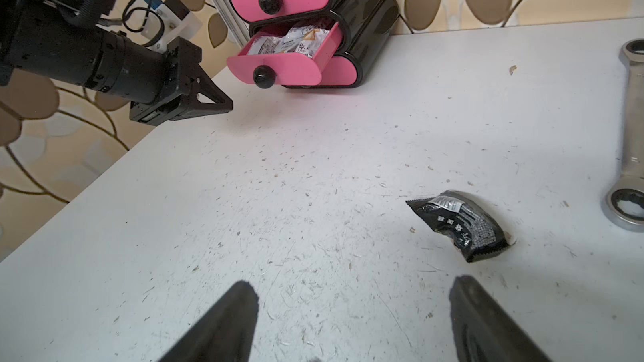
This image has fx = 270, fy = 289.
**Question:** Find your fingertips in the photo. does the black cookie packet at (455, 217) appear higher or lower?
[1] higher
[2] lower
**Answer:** 1

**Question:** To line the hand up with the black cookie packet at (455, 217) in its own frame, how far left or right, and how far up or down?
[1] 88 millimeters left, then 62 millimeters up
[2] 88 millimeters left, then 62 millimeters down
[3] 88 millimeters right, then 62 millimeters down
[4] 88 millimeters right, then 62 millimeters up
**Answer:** 3

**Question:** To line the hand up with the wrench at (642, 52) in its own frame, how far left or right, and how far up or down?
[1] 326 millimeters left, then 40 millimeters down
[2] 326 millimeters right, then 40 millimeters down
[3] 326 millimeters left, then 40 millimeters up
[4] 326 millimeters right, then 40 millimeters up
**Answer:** 4

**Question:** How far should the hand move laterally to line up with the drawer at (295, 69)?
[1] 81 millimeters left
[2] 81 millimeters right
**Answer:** 1

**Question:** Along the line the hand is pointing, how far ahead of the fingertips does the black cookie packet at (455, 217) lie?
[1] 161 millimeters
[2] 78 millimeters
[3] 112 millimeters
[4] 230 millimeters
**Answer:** 3

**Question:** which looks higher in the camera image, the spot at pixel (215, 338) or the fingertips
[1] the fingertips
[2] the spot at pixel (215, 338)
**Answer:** 1

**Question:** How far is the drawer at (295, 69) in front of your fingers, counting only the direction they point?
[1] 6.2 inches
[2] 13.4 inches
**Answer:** 2

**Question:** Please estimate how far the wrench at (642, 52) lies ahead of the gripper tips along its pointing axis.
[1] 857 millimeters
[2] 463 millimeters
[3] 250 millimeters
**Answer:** 3

